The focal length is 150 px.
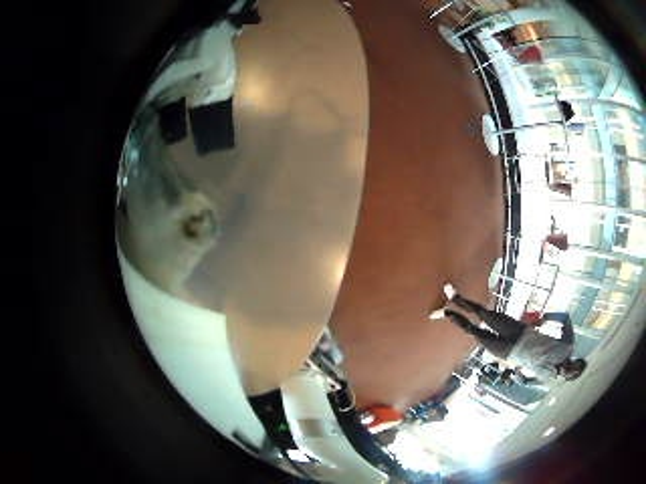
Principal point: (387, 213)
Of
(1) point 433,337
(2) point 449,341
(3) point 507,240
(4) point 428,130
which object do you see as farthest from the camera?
(3) point 507,240

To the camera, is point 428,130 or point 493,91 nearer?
point 428,130

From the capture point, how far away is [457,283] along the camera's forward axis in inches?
61.08

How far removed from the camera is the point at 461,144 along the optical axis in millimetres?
1353

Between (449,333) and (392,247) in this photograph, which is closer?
(392,247)

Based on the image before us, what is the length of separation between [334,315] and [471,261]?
5.243 feet

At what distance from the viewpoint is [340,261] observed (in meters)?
0.140

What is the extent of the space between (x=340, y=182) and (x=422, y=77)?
4.979 feet

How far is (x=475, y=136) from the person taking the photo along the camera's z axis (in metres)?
1.498

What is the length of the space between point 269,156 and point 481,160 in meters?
2.011

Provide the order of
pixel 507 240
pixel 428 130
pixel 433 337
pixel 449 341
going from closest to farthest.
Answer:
pixel 428 130
pixel 433 337
pixel 449 341
pixel 507 240

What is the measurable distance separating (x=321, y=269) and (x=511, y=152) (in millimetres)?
2725

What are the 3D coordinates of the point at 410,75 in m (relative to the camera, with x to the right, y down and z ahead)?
(0.187, -1.133, 0.960)

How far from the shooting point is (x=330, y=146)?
0.125 meters

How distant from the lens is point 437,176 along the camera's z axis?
3.935ft

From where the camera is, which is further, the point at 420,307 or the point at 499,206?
the point at 499,206

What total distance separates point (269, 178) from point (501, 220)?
2.741m

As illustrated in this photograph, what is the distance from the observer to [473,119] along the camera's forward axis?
147.2cm

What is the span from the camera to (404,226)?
1.079 meters

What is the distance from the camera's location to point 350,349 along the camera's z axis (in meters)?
0.937

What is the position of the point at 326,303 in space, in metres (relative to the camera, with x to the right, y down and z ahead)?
(-0.064, 0.093, 0.135)

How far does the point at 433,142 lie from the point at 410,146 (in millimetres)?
254

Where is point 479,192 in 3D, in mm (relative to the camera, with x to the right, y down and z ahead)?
(1070, -241, 1598)
